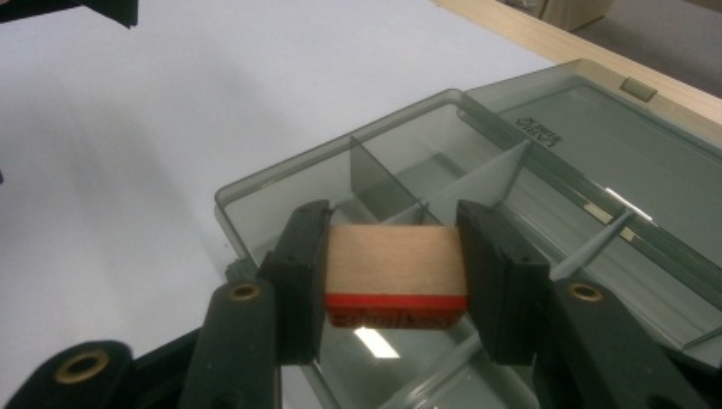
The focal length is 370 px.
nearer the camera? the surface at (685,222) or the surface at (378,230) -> the surface at (378,230)
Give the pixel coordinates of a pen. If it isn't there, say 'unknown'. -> unknown
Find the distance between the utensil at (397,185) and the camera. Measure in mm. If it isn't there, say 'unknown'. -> unknown
